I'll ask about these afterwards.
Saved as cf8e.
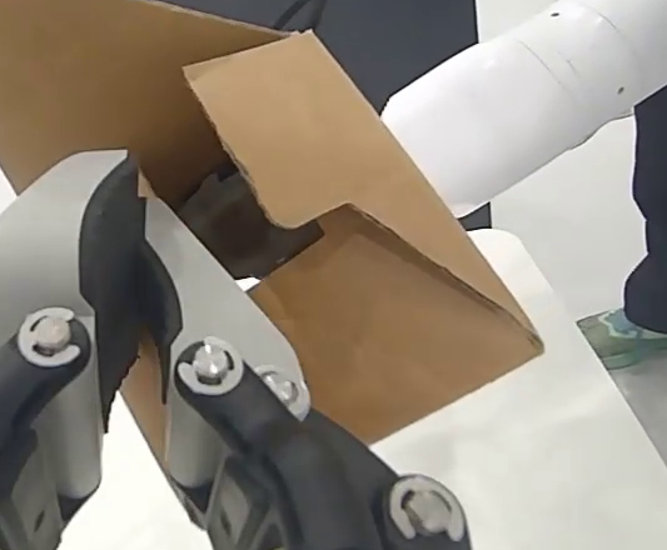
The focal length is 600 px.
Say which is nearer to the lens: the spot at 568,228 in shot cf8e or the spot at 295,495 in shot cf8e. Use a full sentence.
When the spot at 568,228 in shot cf8e and the spot at 295,495 in shot cf8e are compared by distance to the camera, the closer is the spot at 295,495 in shot cf8e.

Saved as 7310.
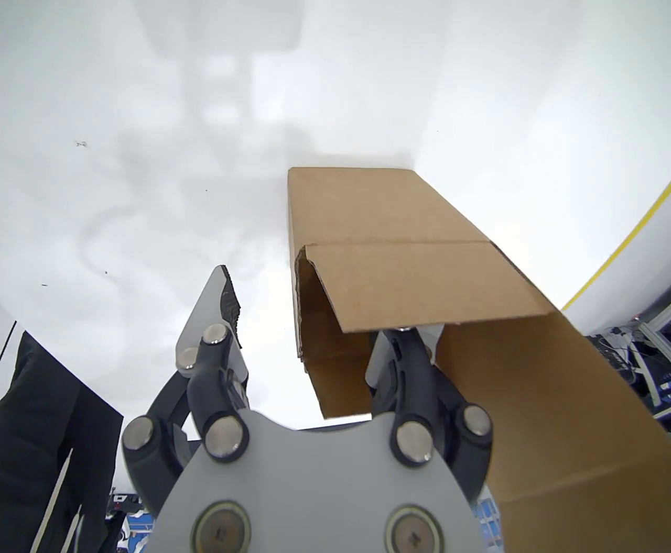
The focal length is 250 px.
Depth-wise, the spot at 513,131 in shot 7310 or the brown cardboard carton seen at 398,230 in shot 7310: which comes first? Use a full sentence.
Looking at the spot at 513,131 in shot 7310 and the brown cardboard carton seen at 398,230 in shot 7310, what sits nearer the lens is the brown cardboard carton seen at 398,230 in shot 7310.

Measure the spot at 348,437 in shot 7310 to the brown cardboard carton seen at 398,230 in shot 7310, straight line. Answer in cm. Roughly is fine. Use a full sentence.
The distance separating the spot at 348,437 in shot 7310 and the brown cardboard carton seen at 398,230 in shot 7310 is roughly 8 cm.

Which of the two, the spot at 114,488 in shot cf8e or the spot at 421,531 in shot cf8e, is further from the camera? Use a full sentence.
Of the pair the spot at 114,488 in shot cf8e and the spot at 421,531 in shot cf8e, the one farther out is the spot at 114,488 in shot cf8e.

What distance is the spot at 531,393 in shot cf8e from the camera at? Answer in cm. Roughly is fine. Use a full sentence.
The photo places the spot at 531,393 in shot cf8e at a depth of 54 cm.

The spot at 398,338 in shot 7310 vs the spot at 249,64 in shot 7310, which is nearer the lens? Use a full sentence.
The spot at 398,338 in shot 7310 and the spot at 249,64 in shot 7310 differ in depth, and the closer of them is the spot at 398,338 in shot 7310.

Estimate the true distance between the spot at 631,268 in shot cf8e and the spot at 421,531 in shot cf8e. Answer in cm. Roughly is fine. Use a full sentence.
The segment joining the spot at 631,268 in shot cf8e and the spot at 421,531 in shot cf8e has a length of 163 cm.

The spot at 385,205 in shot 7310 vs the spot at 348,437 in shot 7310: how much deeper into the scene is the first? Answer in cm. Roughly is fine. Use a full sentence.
The distance from the camera to the spot at 385,205 in shot 7310 exceeds that to the spot at 348,437 in shot 7310 by 6 cm.

